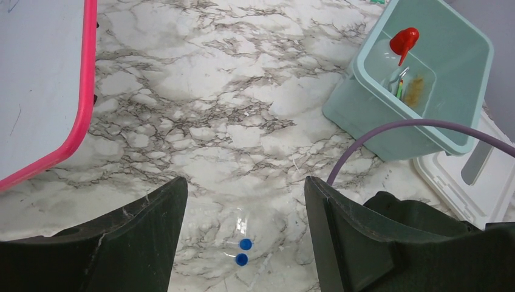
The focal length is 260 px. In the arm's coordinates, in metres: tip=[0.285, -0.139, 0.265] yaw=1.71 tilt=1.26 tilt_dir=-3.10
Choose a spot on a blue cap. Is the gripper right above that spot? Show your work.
Blue cap: pixel (245, 243)
Where the gripper would land: (201, 224)
Offset right in the image ≈ 0.043 m
Offset up in the image ≈ -0.027 m
Image right, in the arm's axes = (cos(yaw), sin(yaw)) = (cos(1.71), sin(1.71)) = (-0.139, 0.990)
Image up, in the arm's axes = (-sin(yaw), cos(yaw)) = (-0.990, -0.139)
Move = offset right × image right + offset up × image up = 0.043 × (-0.139, 0.990) + (-0.027) × (-0.990, -0.139) = (0.021, 0.046) m
New position = tip + move = (0.285, -0.139) + (0.021, 0.046) = (0.306, -0.093) m
Length of the move = √(0.021² + 0.046²) = 0.051 m
Lined up (within 0.02 m)? 0.051 ≥ 0.02, so no
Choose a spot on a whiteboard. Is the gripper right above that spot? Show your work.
Whiteboard: pixel (47, 27)
Where the gripper would land: (201, 224)
Offset right in the image ≈ -0.139 m
Offset up in the image ≈ 0.113 m
Image right, in the arm's axes = (cos(yaw), sin(yaw)) = (cos(1.71), sin(1.71)) = (-0.139, 0.990)
Image up, in the arm's axes = (-sin(yaw), cos(yaw)) = (-0.990, -0.139)
Move = offset right × image right + offset up × image up = -0.139 × (-0.139, 0.990) + 0.113 × (-0.990, -0.139) = (-0.093, -0.153) m
New position = tip + move = (0.285, -0.139) + (-0.093, -0.153) = (0.192, -0.292) m
Length of the move = √((-0.093)² + (-0.153)²) = 0.179 m
Lined up (within 0.02 m)? 0.179 ≥ 0.02, so no
